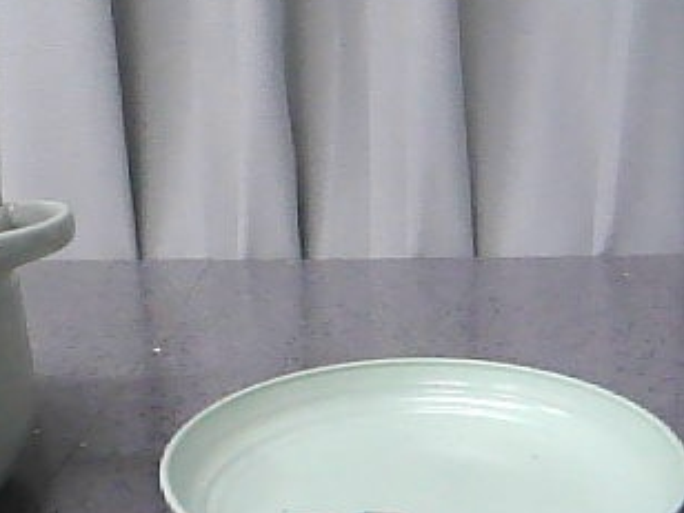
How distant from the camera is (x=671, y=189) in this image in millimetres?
791

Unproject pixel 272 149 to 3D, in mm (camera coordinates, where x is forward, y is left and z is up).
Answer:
(799, 50, 76)

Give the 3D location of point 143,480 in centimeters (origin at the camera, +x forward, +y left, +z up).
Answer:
(45.9, 8.3, -9.4)

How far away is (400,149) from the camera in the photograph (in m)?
0.80

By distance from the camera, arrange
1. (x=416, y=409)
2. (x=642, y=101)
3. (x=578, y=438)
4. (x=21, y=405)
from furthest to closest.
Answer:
(x=642, y=101) > (x=416, y=409) > (x=578, y=438) > (x=21, y=405)

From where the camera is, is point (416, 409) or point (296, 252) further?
point (296, 252)

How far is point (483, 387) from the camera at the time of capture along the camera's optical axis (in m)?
0.50

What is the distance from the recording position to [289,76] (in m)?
0.79

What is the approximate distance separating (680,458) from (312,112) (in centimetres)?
46.6

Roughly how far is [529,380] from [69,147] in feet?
1.47

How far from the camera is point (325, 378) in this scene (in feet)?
1.64

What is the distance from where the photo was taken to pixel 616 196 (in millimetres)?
792

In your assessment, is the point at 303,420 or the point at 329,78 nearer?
the point at 303,420

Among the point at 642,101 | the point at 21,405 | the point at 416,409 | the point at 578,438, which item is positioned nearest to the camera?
the point at 21,405

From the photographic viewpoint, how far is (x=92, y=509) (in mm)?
436

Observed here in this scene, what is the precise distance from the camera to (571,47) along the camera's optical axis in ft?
2.57

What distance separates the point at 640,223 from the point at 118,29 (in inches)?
15.60

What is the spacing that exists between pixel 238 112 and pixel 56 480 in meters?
0.40

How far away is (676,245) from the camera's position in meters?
0.80

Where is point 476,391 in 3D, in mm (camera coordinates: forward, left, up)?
(495, -61, -61)

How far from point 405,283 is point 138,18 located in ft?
0.88

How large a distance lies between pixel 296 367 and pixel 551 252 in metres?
0.29

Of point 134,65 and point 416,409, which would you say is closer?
point 416,409
